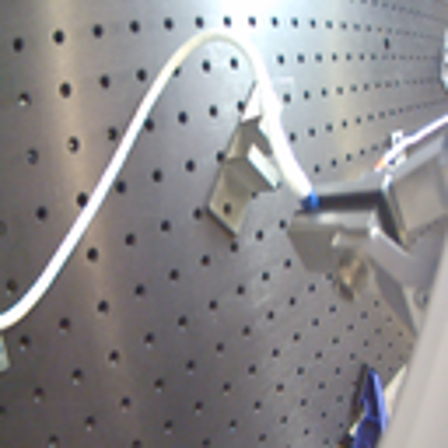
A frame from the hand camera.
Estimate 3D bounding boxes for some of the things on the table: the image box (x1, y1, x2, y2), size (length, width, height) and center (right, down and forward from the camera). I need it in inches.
- metal bracket: [210, 88, 280, 234]; [3.0, 1.4, 1.1]; [0.8, -1.3, 9.9] in

